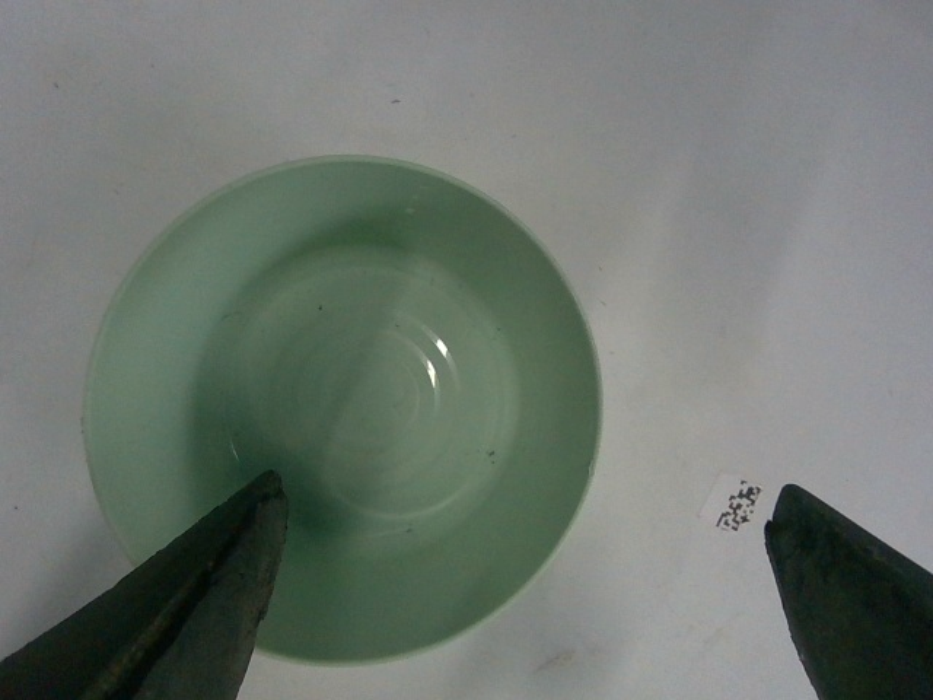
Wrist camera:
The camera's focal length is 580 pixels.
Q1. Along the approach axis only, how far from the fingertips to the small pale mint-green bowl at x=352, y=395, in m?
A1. 0.073

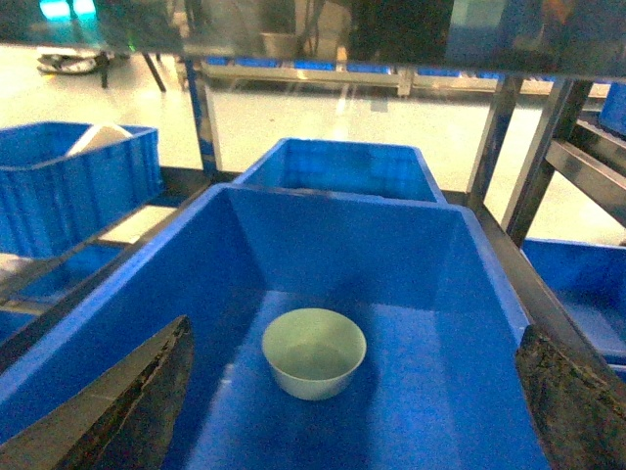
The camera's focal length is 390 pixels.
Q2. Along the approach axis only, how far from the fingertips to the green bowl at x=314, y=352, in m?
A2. 0.285

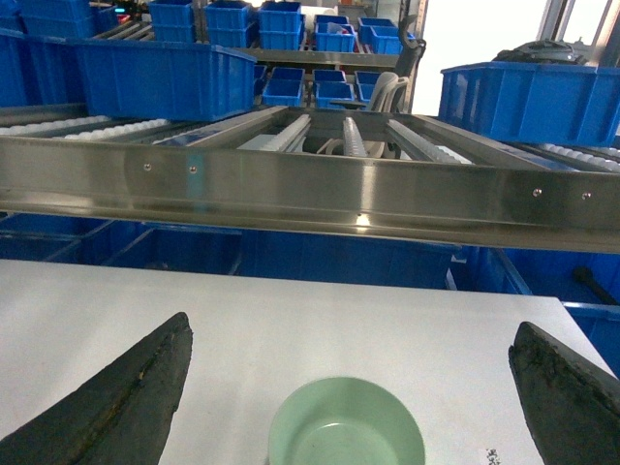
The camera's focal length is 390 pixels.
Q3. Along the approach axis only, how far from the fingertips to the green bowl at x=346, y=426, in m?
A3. 0.140

